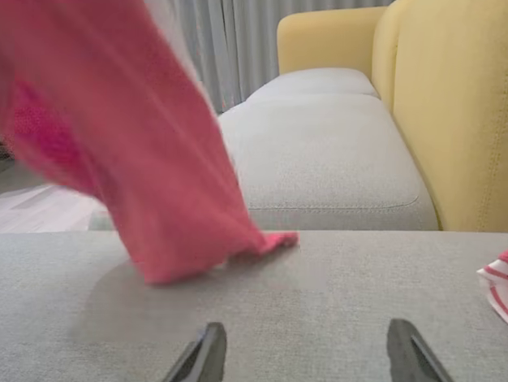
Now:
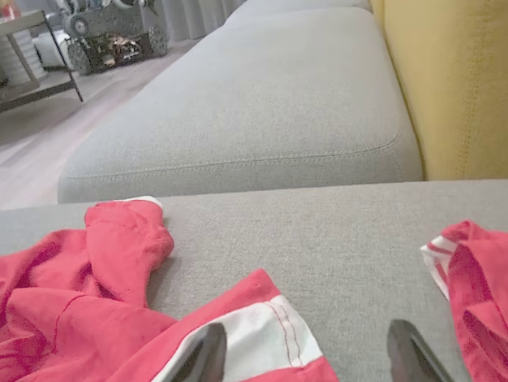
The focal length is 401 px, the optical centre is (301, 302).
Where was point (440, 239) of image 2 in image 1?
[497, 262]
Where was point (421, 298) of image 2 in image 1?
[477, 318]
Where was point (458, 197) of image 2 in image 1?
[492, 242]
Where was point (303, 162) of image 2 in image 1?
[332, 213]
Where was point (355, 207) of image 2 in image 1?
[396, 244]
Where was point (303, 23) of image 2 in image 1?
[323, 103]
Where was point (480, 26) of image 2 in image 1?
[503, 102]
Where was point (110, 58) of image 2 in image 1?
hidden
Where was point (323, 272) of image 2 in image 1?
[378, 292]
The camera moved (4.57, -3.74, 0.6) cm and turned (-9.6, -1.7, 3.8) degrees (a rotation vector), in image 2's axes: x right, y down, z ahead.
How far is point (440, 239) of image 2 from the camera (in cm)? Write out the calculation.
In image 1: (497, 262)
Lens distortion: small
With the camera's turn undone = (497, 262) rotated by (9.6, 1.7, -3.8) degrees = (514, 177)
Disparity in x = 514 - 440 = 74 px
Pixels from centre = 514 - 301 = 213 px
Depth = (focal length · move right - pixels from centre · move ahead) / disparity = (401 · 4.57 - 213 · 0.6) / 74 = (1832.57 - 127.8) / 74 = 1704.77 / 74 = 23.0 cm
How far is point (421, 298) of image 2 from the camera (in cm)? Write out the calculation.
In image 1: (477, 318)
Lens distortion: small
With the camera's turn undone = (477, 318) rotated by (9.6, 1.7, -3.8) degrees = (492, 238)
Disparity in x = 492 - 421 = 71 px
Pixels from centre = 492 - 301 = 191 px
Depth = (focal length · move right - pixels from centre · move ahead) / disparity = (401 · 4.57 - 191 · 0.6) / 71 = (1832.57 - 114.6) / 71 = 1717.97 / 71 = 24.2 cm
